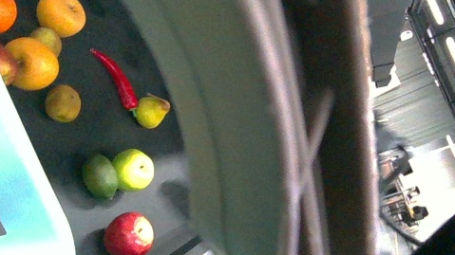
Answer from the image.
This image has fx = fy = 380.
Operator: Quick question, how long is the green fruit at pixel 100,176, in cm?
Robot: 7.6 cm
